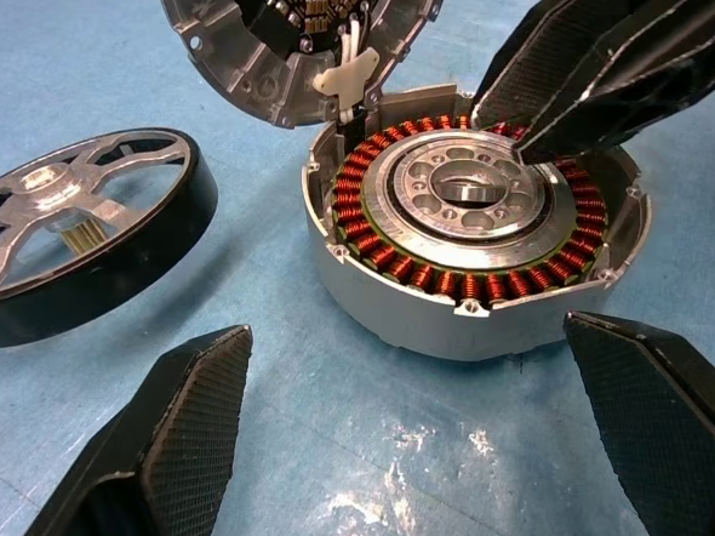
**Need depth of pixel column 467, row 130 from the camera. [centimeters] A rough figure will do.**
About 15 centimeters from the camera.

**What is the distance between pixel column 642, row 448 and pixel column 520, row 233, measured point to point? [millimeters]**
Straight line: 62 millimeters.

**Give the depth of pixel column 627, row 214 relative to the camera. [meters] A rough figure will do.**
0.13 meters from the camera.

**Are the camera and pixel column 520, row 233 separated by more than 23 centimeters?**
no

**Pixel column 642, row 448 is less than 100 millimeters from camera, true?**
yes

